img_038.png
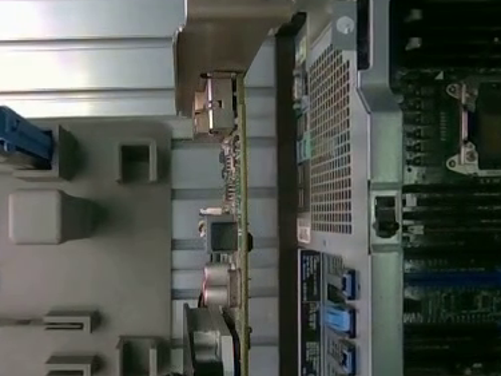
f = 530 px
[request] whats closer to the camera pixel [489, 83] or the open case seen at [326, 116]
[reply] The open case seen at [326, 116] sits closer.
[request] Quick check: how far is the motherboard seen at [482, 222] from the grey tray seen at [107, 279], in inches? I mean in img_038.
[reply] Estimated: 11.5 inches.
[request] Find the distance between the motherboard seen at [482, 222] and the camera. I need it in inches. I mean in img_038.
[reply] About 16.7 inches.
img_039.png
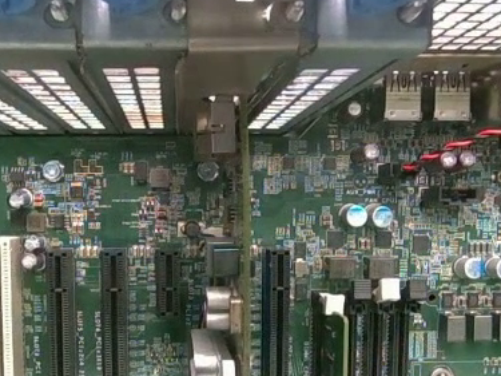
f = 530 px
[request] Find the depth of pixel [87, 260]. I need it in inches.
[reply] I'd estimate 7.6 inches.
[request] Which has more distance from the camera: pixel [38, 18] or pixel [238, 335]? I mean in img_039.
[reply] Pixel [238, 335].
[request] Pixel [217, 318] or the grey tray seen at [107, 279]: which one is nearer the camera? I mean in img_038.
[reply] Pixel [217, 318] is the nearer one.
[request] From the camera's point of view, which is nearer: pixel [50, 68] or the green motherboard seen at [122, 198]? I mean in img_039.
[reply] That would be pixel [50, 68].
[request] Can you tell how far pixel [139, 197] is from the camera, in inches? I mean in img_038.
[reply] About 16.0 inches.
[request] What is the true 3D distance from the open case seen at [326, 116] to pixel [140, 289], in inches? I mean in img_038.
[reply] Best guess: 7.6 inches.
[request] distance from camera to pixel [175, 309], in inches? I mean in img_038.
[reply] 16.1 inches.
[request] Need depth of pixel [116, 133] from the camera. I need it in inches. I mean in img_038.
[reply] That's 16.1 inches.
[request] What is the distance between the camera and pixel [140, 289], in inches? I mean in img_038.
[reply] Somewhere near 15.9 inches.
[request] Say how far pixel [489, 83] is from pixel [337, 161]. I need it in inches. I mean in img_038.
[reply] Around 7.4 inches, point to point.
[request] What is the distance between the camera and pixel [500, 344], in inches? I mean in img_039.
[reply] Around 8.5 inches.
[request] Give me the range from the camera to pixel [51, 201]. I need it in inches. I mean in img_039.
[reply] Its depth is about 7.6 inches.
